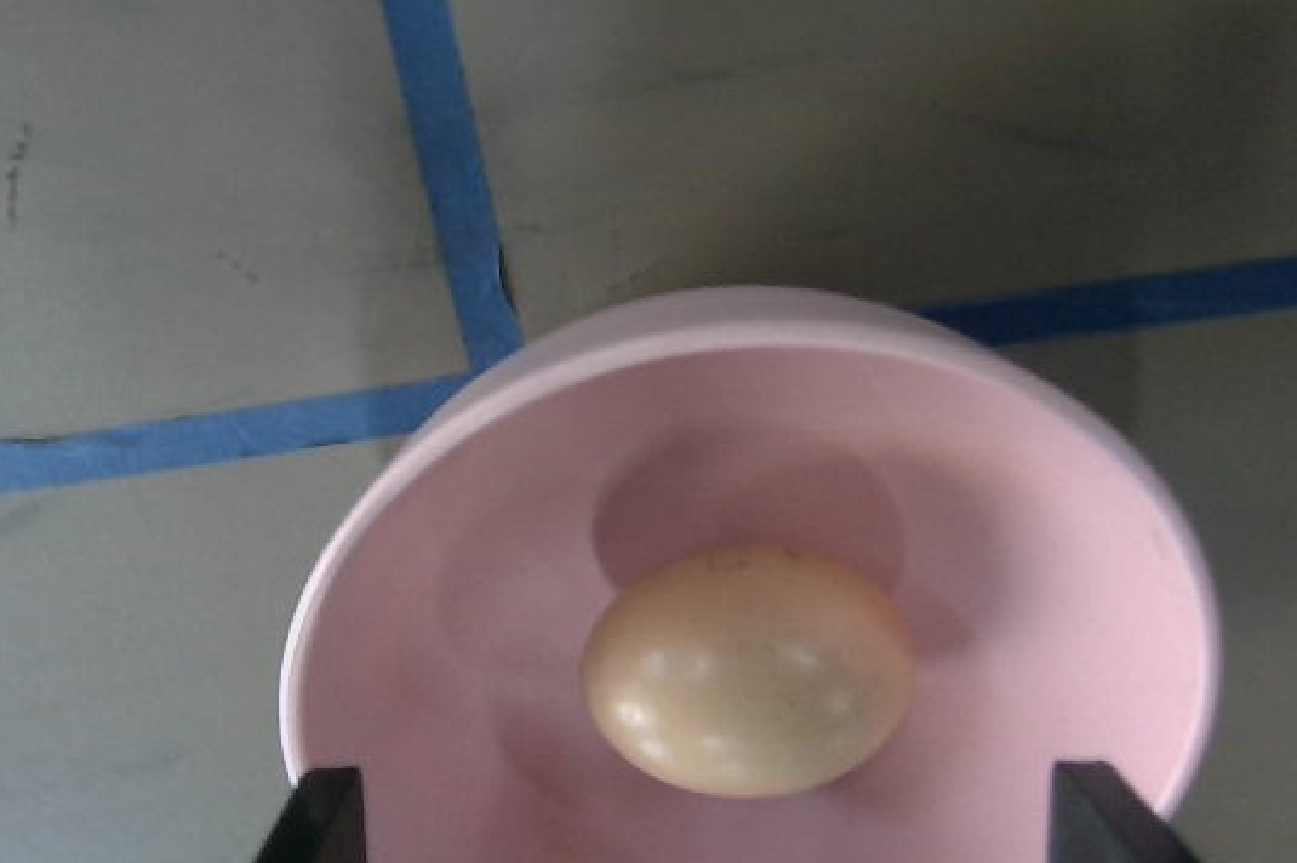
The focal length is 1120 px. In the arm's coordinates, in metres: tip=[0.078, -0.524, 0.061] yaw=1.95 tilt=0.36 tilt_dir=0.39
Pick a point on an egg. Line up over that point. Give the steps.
Egg: at (747, 670)
Going straight down, the gripper lands at: (687, 669)
Gap right in the image ≈ 0.010 m
Gap up in the image ≈ 0.000 m
Image right, in the arm's axes = (cos(yaw), sin(yaw)) = (cos(1.95), sin(1.95)) = (-0.370, 0.929)
Image up, in the arm's axes = (-sin(yaw), cos(yaw)) = (-0.929, -0.370)
Move = gap right · image right + gap up · image up = 0.010 · (-0.370, 0.929) + 0.000 · (-0.929, -0.370) = (-0.004, 0.009) m
Target = tip + move = (0.078, -0.524) + (-0.004, 0.009) = (0.074, -0.515) m
Distance to move = √((-0.004)² + 0.009²) = 0.010 m
Already lined up (within 0.02 m)? 0.010 < 0.02, so yes
